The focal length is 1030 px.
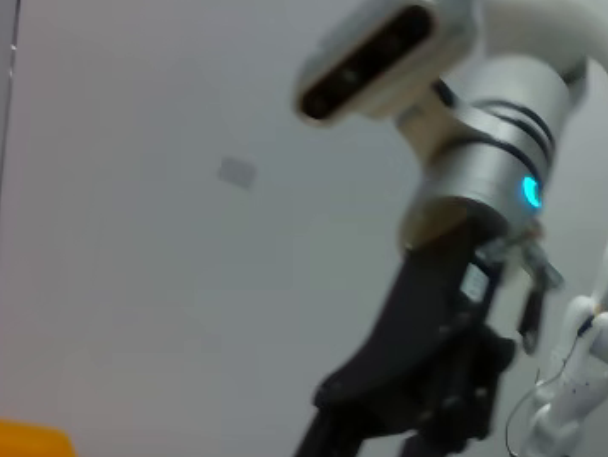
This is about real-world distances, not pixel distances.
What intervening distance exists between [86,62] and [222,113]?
0.120m

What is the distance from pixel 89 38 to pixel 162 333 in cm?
24.8

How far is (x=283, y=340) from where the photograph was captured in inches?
33.00

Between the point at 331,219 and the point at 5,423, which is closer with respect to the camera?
the point at 5,423

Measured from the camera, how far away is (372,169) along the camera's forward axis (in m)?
0.830

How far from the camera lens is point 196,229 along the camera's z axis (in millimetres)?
848

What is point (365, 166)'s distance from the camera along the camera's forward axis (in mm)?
831

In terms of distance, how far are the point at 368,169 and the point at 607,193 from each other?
1817 millimetres

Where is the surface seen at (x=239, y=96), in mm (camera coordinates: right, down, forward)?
(-52, -107, 844)

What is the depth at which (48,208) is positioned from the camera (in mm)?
864

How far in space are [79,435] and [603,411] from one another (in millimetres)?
1951

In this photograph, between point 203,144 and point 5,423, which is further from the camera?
point 203,144

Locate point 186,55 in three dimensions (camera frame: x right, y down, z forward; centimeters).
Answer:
(-9.5, -14.0, 84.9)

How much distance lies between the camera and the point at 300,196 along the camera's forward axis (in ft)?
2.747

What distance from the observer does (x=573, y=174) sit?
8.265 ft

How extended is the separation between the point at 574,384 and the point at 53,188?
1250 millimetres

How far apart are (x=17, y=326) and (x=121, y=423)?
0.390ft

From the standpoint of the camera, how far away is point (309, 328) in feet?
2.742

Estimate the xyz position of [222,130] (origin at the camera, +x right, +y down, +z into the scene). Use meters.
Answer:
(-0.066, -0.079, 0.846)

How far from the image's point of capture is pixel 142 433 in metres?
0.852
